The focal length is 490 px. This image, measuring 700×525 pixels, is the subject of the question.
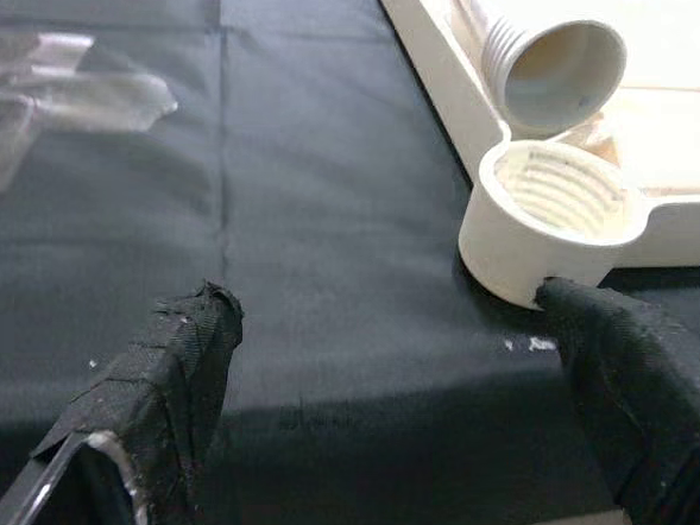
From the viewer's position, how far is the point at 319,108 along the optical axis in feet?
0.888

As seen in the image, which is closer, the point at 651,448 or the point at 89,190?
the point at 651,448

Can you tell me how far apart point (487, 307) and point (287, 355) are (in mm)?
75

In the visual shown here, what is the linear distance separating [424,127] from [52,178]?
18.2 centimetres

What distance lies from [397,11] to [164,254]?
0.270m

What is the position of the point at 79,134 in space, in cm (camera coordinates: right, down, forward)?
(-12.5, -5.9, 22.6)

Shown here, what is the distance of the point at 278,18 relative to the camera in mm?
357

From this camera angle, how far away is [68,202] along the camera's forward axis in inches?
7.61

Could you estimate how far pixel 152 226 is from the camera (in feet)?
0.621

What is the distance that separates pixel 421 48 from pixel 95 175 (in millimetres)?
204

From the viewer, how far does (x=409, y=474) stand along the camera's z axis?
16.3 centimetres

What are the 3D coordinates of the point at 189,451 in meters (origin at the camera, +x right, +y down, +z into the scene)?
(-0.025, 0.029, 0.075)

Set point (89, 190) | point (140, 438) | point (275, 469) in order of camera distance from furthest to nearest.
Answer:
point (89, 190), point (275, 469), point (140, 438)

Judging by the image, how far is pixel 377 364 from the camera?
156mm

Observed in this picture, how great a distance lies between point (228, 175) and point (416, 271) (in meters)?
0.095

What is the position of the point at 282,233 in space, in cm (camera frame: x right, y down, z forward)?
(-2.7, -1.2, 19.5)

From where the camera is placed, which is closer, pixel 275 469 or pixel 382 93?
pixel 275 469

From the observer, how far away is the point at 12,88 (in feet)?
0.804

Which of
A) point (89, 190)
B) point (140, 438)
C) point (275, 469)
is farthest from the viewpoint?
point (89, 190)

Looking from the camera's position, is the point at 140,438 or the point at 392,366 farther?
the point at 392,366

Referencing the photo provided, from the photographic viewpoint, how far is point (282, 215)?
0.203 metres

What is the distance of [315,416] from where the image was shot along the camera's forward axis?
14.5cm

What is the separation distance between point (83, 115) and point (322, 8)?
0.222 metres
